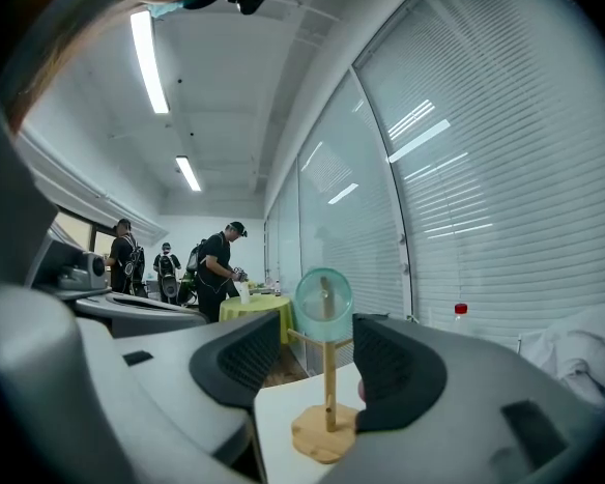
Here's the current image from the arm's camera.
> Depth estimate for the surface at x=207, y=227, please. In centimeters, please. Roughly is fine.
It's about 404 cm away.
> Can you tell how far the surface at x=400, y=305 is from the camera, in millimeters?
Looks like 505 mm.
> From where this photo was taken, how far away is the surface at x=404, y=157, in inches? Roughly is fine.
Close to 19 in.
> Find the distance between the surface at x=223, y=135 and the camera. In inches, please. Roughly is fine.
Roughly 96 in.
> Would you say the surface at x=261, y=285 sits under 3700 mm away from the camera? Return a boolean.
true
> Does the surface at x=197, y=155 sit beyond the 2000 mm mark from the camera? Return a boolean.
true
